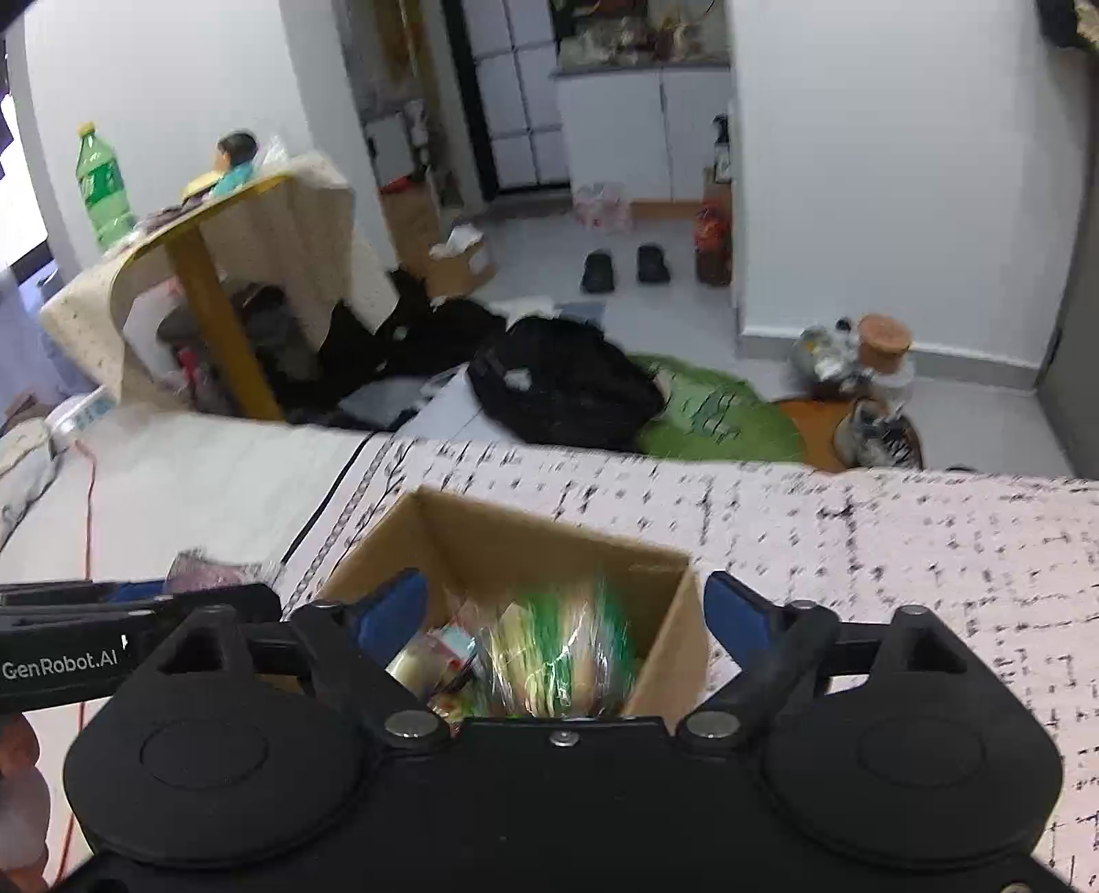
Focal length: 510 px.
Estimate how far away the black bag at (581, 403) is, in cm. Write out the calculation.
True size ≈ 35.9 cm
Edge pixels: (498, 336), (633, 445)
Apparent size = sqrt((633 - 498)^2 + (445 - 336)^2) = 174 px
Depth = focal length * true size / apparent size = 510 * 35.9 / 174 = 105.2 cm
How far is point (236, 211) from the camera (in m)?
0.861
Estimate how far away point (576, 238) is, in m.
2.133
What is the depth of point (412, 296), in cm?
129.4
